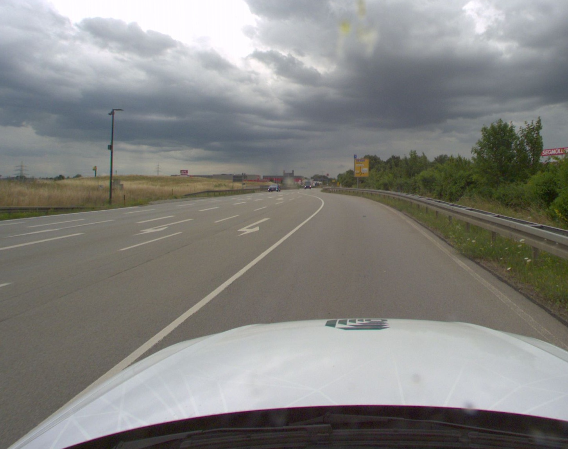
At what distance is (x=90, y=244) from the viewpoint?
11.2 m

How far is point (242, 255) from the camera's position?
838 centimetres

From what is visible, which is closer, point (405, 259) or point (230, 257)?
point (405, 259)

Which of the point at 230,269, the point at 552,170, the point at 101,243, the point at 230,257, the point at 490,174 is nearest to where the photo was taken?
the point at 230,269

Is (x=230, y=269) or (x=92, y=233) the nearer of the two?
(x=230, y=269)

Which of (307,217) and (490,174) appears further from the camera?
(490,174)

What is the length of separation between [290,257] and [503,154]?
1665cm

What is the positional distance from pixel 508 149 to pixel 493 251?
52.7 feet

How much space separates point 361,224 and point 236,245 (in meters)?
5.05

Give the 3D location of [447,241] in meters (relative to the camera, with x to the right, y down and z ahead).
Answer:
(4.01, 0.42, 8.85)

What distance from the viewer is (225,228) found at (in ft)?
43.9

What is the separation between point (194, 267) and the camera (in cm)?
739

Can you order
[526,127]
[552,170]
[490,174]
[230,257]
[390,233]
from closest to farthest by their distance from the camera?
[230,257], [390,233], [552,170], [526,127], [490,174]

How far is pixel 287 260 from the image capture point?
7.64m

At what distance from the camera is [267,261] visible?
24.9 feet

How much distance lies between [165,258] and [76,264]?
1.59m

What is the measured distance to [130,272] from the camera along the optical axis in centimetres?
740

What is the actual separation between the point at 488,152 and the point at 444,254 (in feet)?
54.8

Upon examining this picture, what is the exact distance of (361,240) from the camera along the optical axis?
947 centimetres

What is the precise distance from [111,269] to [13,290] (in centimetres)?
142

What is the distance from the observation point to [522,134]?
61.1 feet

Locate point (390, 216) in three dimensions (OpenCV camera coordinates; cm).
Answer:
(446, -30, 1528)

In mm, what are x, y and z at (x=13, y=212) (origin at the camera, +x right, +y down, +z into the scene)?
(-13107, -801, 21742)
